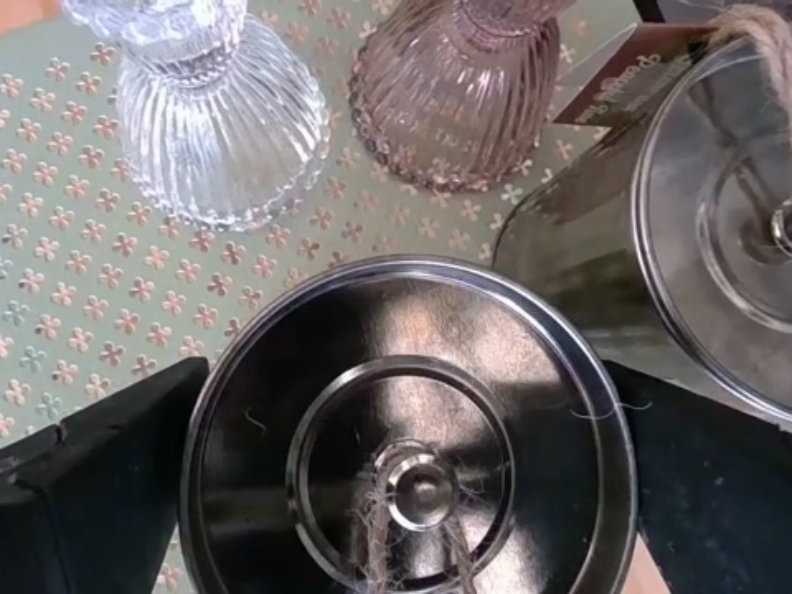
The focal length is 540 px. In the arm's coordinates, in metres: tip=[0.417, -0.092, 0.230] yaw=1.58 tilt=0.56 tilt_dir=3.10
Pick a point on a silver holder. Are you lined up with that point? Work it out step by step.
Silver holder: pixel (410, 431)
Spot straight below the gripper: (401, 395)
Gap right in the image ≈ -0.002 m
Gap up in the image ≈ -0.007 m
Image right, in the arm's axes = (cos(yaw), sin(yaw)) = (cos(1.58), sin(1.58)) = (-0.009, 1.000)
Image up, in the arm's axes = (-sin(yaw), cos(yaw)) = (-1.000, -0.009)
Move = gap right * image right + gap up * image up = -0.002 * (-0.009, 1.000) + (-0.007) * (-1.000, -0.009) = (0.007, -0.002) m
Target = tip + move = (0.417, -0.092) + (0.007, -0.002) = (0.424, -0.094) m
Distance to move = sqrt(0.007^2 + (-0.002)^2) = 0.007 m
Lined up (within 0.02 m)? 0.007 < 0.02, so yes
